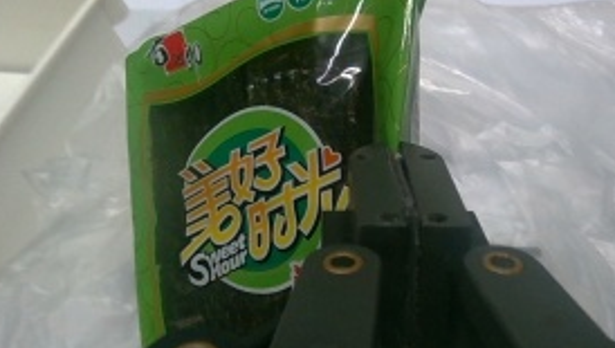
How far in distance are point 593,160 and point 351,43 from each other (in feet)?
0.44

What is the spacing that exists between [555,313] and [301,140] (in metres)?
0.08

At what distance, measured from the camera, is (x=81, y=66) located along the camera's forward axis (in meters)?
0.29

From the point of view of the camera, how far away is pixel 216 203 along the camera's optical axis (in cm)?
14.7

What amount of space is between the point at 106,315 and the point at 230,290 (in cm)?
14.2

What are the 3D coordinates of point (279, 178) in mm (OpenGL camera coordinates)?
(-7, -1, -134)

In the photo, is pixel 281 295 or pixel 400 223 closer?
pixel 400 223

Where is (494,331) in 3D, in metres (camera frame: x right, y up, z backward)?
(0.023, -0.019, -0.059)

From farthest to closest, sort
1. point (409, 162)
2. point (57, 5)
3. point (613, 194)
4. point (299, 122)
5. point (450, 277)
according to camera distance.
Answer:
point (57, 5), point (613, 194), point (299, 122), point (409, 162), point (450, 277)

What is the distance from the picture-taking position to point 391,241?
0.08 m

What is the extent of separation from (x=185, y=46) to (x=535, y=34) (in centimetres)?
15.3

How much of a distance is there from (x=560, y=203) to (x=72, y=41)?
0.27 m

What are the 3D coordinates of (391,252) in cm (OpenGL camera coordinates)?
(1.4, -1.3, -7.8)

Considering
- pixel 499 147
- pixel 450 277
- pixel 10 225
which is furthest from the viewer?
pixel 10 225

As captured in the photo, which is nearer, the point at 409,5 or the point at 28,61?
the point at 409,5

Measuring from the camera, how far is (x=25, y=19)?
1.160ft

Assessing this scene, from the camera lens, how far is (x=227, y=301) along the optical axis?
0.14 meters

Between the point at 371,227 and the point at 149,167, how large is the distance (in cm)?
11.1

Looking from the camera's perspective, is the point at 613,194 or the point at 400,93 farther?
the point at 613,194

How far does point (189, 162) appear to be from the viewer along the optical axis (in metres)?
0.15

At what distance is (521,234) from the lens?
219mm

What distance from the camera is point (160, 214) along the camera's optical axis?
164mm

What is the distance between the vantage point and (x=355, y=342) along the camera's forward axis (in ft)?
0.18
